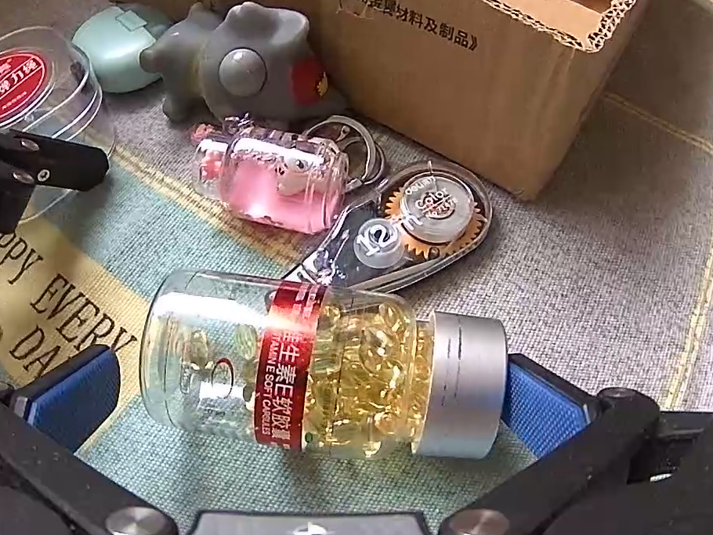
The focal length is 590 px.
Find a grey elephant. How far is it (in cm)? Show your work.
Position in the image: (252, 62)
Opposite edges: (242, 3), (242, 114)
Size in the image = 114 − 3 = 111 px
Actual size ≈ 4.1 cm
Depth = focal length × actual size ÷ size in the image = 590 × 4.1 ÷ 111 = 21.8 cm
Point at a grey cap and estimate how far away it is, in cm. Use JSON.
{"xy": [470, 348], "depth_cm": 12.3}
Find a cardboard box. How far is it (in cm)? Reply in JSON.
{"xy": [496, 79], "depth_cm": 17.8}
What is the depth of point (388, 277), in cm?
19.2
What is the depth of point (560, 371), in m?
0.175
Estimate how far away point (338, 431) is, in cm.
12.3
